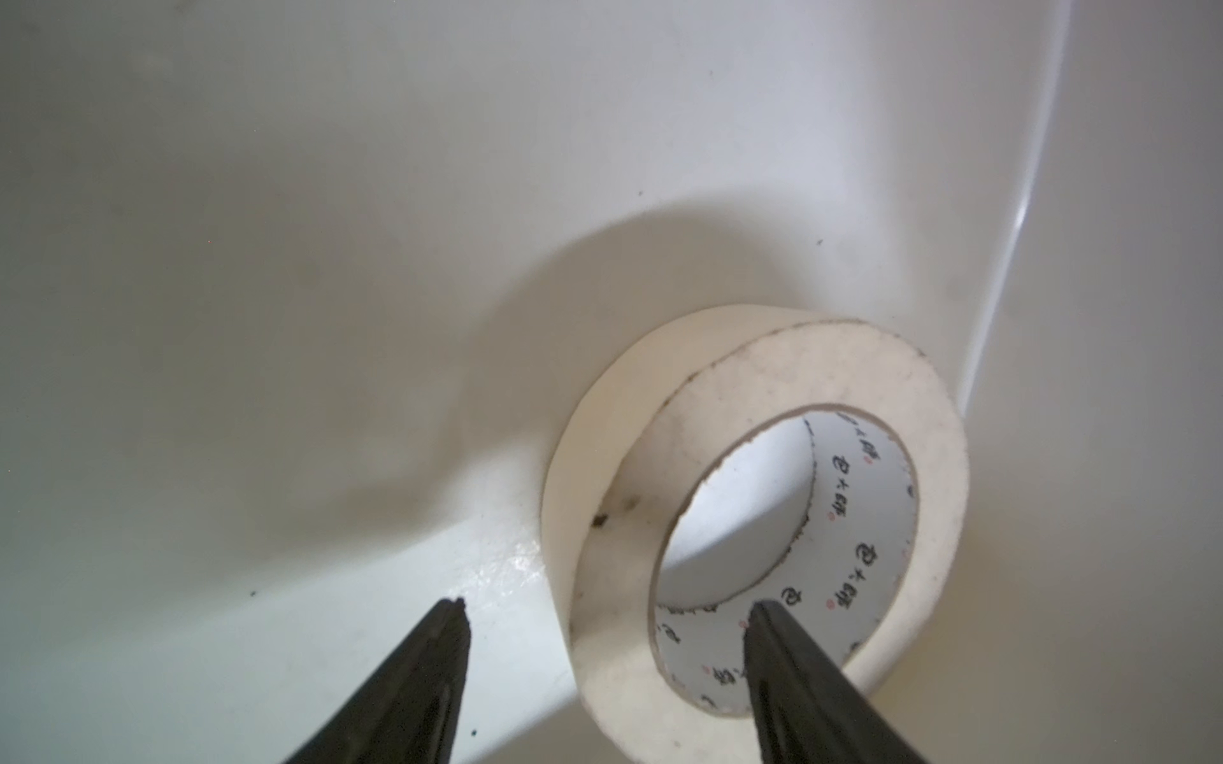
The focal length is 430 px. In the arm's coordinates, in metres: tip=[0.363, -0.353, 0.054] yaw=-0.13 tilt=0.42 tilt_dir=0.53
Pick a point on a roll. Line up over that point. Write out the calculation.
Roll: pixel (779, 412)
Where the gripper would land: (609, 621)
Offset right in the picture ≈ 0.036 m
Offset up in the picture ≈ 0.044 m
Picture right, in the arm's axes = (cos(yaw), sin(yaw)) = (cos(-0.13), sin(-0.13)) = (0.992, -0.130)
Picture up, in the arm's axes = (-sin(yaw), cos(yaw)) = (0.130, 0.992)
Move = offset right × picture right + offset up × picture up = 0.036 × (0.992, -0.130) + 0.044 × (0.130, 0.992) = (0.041, 0.039) m
Goal = tip + move = (0.363, -0.353) + (0.041, 0.039) = (0.404, -0.314) m
Length of the move = √(0.041² + 0.039²) = 0.057 m
Lined up to begin with (within 0.02 m)? 0.057 ≥ 0.02, so no
